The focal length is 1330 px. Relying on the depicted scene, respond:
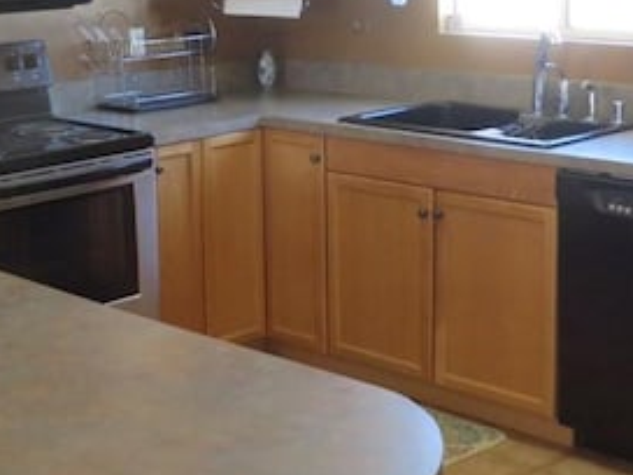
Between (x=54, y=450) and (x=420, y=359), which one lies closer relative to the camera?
(x=54, y=450)

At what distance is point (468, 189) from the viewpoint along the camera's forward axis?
4.05 metres

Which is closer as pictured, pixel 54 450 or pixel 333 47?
pixel 54 450

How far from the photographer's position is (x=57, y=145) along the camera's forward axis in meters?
4.02

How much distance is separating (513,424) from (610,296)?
24.5 inches

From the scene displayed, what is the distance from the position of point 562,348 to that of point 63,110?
6.33 feet

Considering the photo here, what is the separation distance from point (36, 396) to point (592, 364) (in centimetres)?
224

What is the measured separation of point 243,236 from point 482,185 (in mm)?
964

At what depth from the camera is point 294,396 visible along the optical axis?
1978mm

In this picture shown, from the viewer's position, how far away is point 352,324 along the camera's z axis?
4495mm

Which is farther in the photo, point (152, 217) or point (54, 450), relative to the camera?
point (152, 217)

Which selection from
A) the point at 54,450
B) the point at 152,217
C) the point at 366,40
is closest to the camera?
the point at 54,450

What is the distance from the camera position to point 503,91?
15.1ft

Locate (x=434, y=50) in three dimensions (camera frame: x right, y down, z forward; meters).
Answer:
(0.42, -0.68, 4.81)

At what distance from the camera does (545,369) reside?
3996 mm

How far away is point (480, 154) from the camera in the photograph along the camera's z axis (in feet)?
13.1

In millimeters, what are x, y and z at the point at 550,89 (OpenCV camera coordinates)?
(773, -491, 4448)

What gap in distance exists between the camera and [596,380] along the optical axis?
3.87m

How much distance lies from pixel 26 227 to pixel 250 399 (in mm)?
2104

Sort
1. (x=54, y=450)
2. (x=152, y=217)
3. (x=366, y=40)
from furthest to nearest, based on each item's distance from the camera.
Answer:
(x=366, y=40) → (x=152, y=217) → (x=54, y=450)

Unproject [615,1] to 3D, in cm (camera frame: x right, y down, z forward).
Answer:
(98, -78, 439)

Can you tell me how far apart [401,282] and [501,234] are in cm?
44

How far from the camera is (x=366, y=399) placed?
6.50 feet
